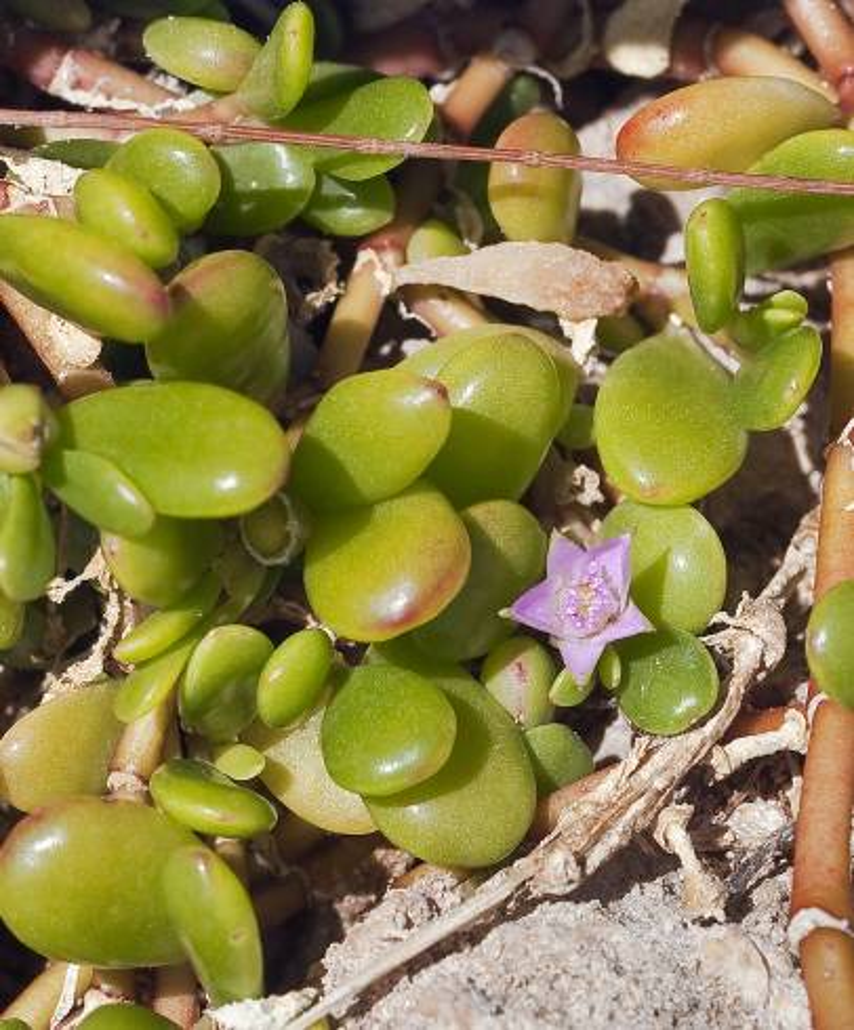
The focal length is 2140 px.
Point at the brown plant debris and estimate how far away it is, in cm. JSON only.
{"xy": [533, 278], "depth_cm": 19.0}
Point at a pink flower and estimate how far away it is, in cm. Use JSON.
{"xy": [583, 602], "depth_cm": 17.1}
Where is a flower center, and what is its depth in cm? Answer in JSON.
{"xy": [587, 602], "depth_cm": 17.1}
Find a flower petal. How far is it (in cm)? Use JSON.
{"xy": [615, 562], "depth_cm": 17.1}
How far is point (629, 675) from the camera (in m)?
0.175
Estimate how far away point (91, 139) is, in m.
0.186
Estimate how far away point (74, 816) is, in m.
0.163
